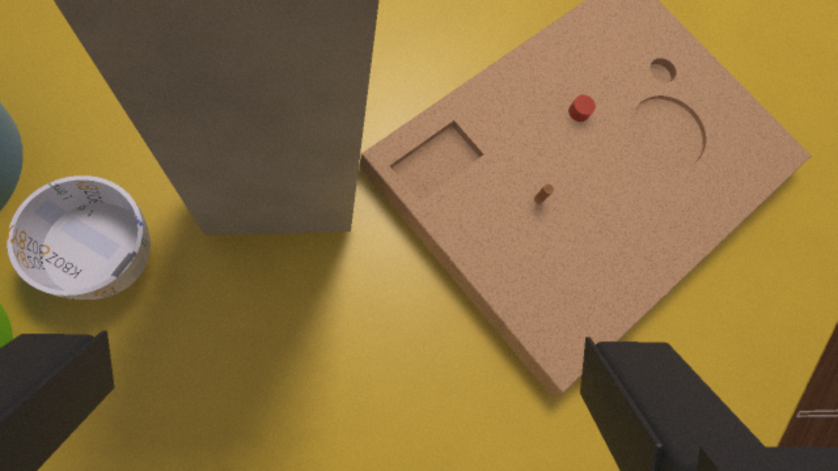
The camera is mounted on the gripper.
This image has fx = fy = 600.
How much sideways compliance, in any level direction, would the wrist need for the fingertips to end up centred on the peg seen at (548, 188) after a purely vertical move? 13.2 centimetres
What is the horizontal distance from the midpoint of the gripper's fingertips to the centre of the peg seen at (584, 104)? 18.4 centimetres
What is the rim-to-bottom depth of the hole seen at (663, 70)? 0.5 centimetres
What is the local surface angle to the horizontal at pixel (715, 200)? 0 deg
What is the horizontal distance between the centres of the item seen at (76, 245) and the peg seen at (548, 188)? 20.3 centimetres
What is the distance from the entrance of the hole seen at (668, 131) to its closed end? 0.3 centimetres
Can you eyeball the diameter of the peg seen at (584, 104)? 1.1 centimetres
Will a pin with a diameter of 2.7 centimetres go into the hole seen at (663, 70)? no
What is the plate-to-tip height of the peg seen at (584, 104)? 0.7 centimetres
